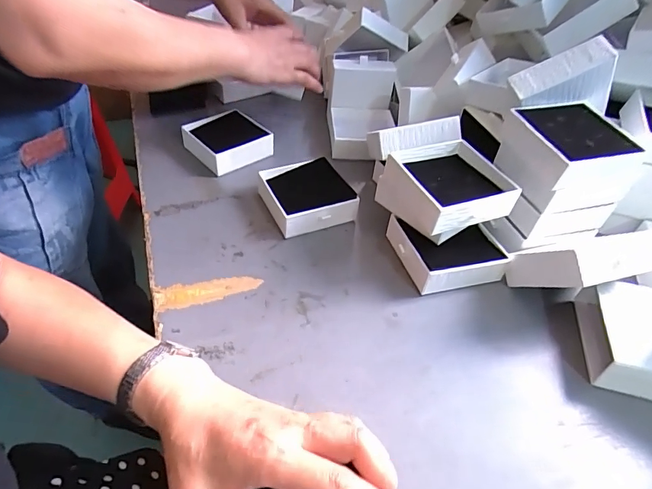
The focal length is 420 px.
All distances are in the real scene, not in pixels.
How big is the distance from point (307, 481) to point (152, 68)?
1.104ft

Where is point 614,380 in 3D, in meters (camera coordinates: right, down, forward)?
(0.227, 0.108, 0.350)

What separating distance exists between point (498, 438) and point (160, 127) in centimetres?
55.7

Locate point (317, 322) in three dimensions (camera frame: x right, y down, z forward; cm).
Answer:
(-0.9, 7.0, 38.1)

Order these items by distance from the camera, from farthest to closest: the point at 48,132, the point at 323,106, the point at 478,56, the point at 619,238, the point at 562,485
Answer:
1. the point at 323,106
2. the point at 478,56
3. the point at 48,132
4. the point at 619,238
5. the point at 562,485

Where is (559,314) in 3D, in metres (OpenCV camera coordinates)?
(0.222, 0.066, 0.418)

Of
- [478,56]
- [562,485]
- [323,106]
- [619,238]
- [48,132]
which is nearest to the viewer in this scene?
[562,485]

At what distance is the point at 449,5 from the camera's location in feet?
2.08

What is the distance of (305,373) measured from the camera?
34.1 cm

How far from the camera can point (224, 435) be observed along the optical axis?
23.1cm

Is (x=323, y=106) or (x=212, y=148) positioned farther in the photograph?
(x=323, y=106)

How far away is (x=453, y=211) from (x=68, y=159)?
1.563 ft

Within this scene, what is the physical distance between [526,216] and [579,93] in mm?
139

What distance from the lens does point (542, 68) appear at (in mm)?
442

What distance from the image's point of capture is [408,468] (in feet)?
0.98

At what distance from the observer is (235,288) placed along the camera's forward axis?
1.313 feet

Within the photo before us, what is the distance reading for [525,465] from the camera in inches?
12.21

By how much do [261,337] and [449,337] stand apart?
166mm

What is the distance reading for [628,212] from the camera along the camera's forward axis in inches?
17.91

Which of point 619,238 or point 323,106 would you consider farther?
point 323,106

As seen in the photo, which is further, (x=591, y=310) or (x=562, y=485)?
(x=591, y=310)

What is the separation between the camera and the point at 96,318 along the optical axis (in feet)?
0.96

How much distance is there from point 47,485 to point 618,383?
45.0 cm
